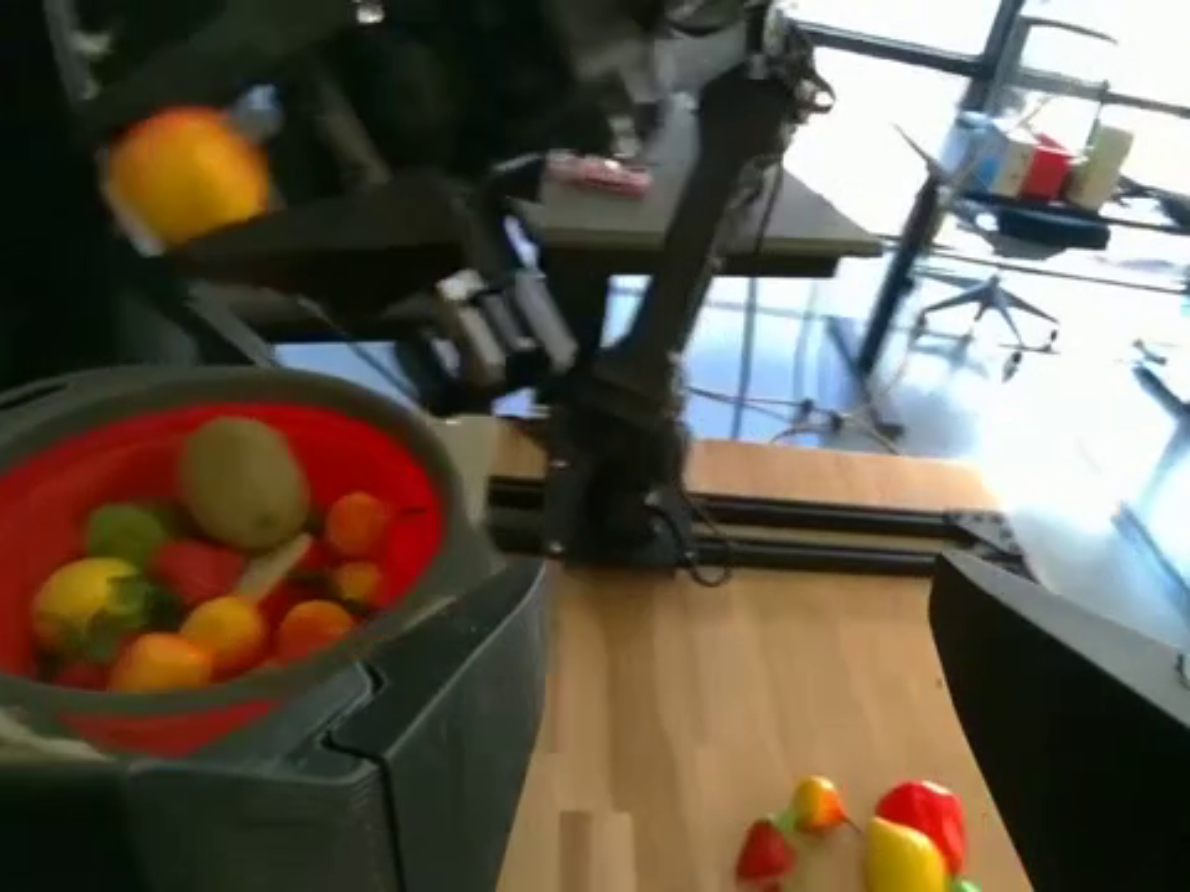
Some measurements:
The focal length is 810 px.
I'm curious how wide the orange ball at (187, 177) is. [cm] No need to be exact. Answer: That'd be about 4 centimetres.
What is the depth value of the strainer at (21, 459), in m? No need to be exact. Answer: Maybe 0.33 metres.
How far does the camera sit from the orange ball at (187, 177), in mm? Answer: The depth is 179 millimetres.
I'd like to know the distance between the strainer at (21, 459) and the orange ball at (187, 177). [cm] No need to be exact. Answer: 24 centimetres or so.
